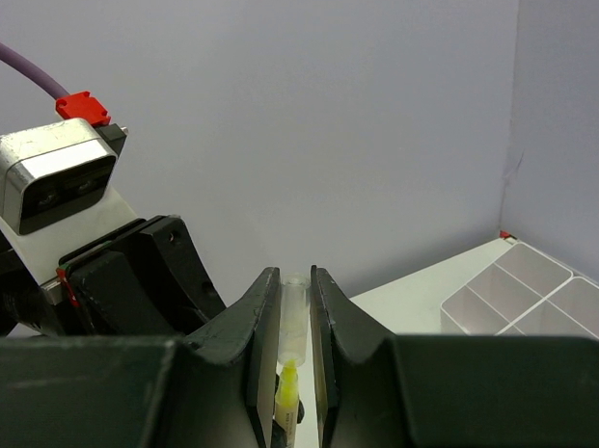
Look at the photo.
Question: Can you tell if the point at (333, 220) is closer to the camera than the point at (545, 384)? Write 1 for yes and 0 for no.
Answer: 0

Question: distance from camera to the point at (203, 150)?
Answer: about 55.0 cm

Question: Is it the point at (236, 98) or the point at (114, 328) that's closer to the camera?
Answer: the point at (114, 328)

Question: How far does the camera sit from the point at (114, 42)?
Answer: about 45.4 cm

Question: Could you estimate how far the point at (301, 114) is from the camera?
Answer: about 57.7 cm

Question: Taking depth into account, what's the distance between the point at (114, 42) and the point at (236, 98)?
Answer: about 16.4 cm

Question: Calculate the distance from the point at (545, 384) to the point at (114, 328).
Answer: about 16.7 cm

